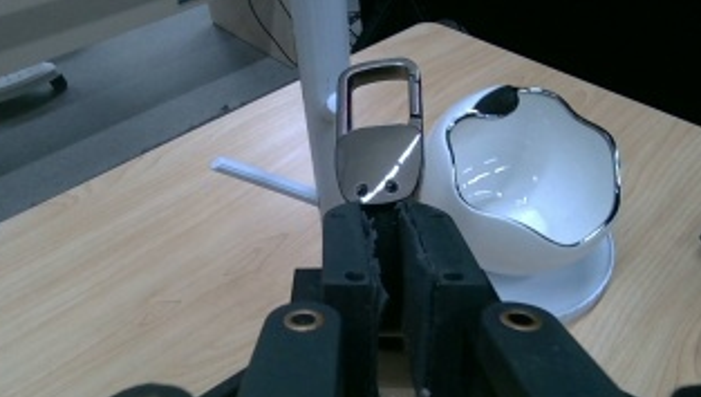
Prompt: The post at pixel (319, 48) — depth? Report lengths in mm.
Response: 188mm

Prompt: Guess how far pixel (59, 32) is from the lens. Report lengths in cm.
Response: 121.8cm

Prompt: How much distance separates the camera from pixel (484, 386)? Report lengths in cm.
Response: 7.5cm

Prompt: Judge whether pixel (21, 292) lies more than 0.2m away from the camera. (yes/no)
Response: yes

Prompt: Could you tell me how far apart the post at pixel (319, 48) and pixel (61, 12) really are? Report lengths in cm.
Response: 129.9cm

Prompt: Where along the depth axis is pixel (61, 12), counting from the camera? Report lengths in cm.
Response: 119.7cm

